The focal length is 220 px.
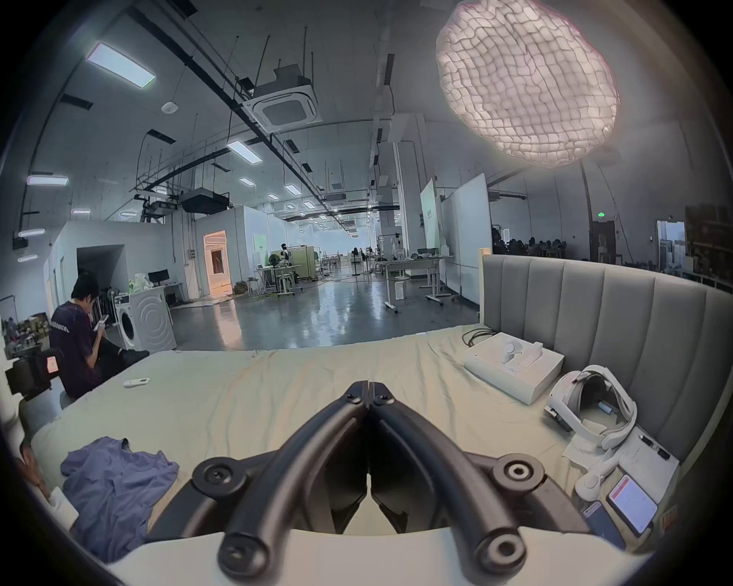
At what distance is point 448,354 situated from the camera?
0.784 metres

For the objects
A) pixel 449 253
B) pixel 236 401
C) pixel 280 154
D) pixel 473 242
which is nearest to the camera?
pixel 236 401

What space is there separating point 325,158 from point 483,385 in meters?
7.979

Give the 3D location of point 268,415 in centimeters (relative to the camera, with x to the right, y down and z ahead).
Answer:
(-27.4, 34.5, 51.3)

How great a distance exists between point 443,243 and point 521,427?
373.1cm

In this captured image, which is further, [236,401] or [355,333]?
[355,333]

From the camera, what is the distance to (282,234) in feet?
23.405

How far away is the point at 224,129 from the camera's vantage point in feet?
10.931

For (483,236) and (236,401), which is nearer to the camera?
(236,401)

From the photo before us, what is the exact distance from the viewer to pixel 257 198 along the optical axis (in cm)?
691.4

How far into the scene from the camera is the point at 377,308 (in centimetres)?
357.0

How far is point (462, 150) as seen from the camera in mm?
5693

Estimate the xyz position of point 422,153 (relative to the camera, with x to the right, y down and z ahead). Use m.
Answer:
(1.677, -4.137, 5.463)

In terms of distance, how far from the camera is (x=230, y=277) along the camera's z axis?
6.498 m

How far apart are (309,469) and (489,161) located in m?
8.522

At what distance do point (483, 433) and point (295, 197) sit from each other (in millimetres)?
8333

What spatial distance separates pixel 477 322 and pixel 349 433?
268.9 centimetres

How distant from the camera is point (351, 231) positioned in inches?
283.51

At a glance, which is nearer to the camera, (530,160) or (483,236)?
(530,160)

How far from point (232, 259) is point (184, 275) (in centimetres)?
184.6

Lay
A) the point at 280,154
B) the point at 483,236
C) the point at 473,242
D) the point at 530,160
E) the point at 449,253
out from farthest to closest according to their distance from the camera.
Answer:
the point at 280,154 > the point at 449,253 > the point at 473,242 > the point at 483,236 > the point at 530,160

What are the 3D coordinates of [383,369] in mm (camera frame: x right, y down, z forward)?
(62, 271, 744)

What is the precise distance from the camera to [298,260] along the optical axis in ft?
22.539
